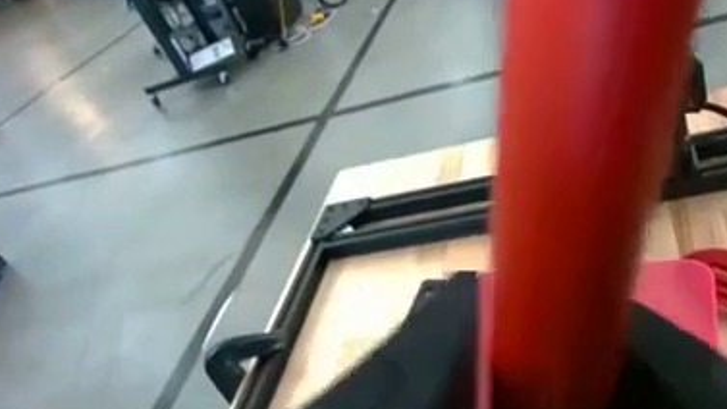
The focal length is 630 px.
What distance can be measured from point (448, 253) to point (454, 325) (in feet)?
1.801

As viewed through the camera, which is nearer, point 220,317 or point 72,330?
point 220,317

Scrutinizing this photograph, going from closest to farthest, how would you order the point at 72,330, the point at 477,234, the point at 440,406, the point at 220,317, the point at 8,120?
1. the point at 440,406
2. the point at 477,234
3. the point at 220,317
4. the point at 72,330
5. the point at 8,120

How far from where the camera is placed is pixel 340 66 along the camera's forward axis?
364.2 centimetres

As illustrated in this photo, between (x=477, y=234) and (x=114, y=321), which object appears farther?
(x=114, y=321)

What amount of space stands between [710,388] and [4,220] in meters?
4.144

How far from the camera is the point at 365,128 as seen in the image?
2.944m

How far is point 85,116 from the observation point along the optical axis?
4717 mm

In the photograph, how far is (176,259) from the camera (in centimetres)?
268.2

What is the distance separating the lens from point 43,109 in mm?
5308

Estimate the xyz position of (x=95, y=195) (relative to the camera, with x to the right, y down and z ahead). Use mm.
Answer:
(-1380, -48, 3545)

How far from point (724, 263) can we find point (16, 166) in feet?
15.387

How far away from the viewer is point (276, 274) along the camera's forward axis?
2.294m

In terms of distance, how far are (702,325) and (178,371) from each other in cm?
194.3

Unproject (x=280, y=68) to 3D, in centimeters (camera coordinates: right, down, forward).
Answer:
(-49.4, -84.4, 399.2)

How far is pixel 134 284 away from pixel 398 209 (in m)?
2.192

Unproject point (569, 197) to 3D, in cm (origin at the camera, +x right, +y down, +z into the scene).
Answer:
(2.0, -0.1, 5.9)

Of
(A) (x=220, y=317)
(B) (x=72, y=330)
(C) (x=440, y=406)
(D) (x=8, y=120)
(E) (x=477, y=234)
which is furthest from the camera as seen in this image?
(D) (x=8, y=120)

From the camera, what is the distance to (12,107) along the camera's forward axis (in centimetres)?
551.0

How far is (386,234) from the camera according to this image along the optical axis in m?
0.670

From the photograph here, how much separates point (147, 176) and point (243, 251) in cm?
119.9

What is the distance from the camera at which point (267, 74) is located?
401.9 centimetres
